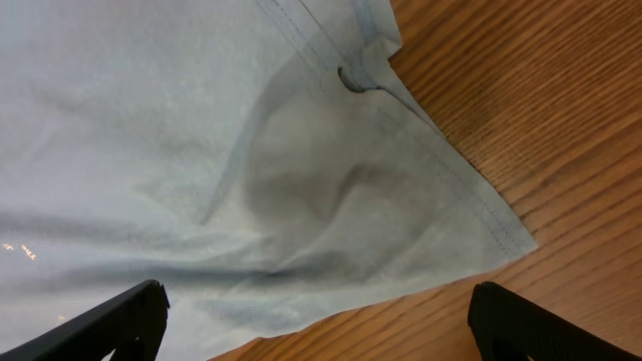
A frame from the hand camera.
The surface at (552, 202) lies at roughly 6.7 inches from the camera.
From the look of it, the surface at (270, 345) is 9.4 inches from the camera.
The surface at (475, 113) lies at roughly 6.2 inches from the camera.
The segment joining the surface at (48, 321) and the surface at (329, 271) has a length of 9.1 inches.
The estimated depth of the surface at (39, 314) from the camera is 9.9 inches.
